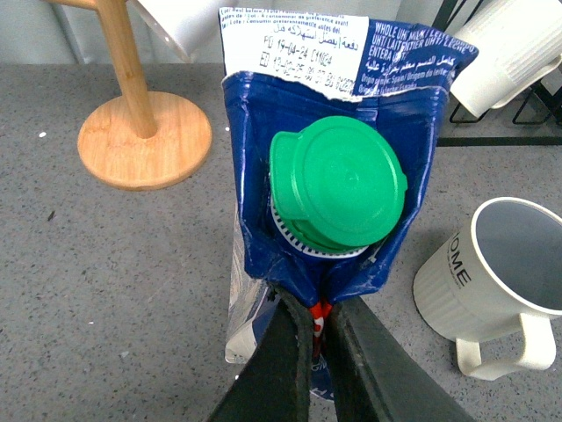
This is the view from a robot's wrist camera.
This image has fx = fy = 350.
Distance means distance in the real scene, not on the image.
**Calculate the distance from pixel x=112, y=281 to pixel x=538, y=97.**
23.0 inches

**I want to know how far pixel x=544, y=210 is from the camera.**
9.4 inches

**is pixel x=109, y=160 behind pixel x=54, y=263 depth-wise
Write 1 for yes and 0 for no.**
1

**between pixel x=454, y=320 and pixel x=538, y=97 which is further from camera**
pixel x=538, y=97

